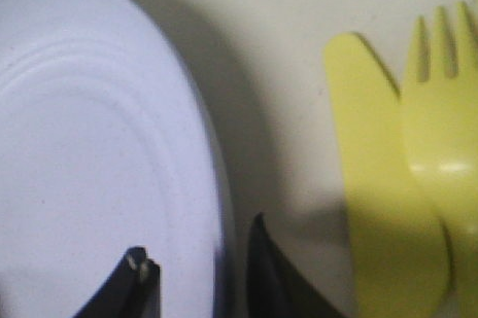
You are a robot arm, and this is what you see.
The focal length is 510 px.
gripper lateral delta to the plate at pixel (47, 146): left 6.3 centimetres
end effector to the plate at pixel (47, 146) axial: 9.8 centimetres
